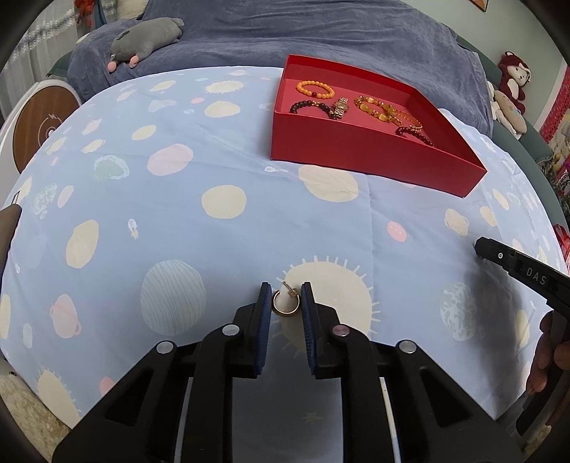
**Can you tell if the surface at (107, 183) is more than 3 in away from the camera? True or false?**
True

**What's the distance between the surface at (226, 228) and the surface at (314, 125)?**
About 4.1 in, straight-line.

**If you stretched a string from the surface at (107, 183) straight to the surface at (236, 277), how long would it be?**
I get 6.6 in.

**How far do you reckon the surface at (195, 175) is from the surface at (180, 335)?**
Approximately 5.0 in.

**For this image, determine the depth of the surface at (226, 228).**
It's about 5.8 in away.

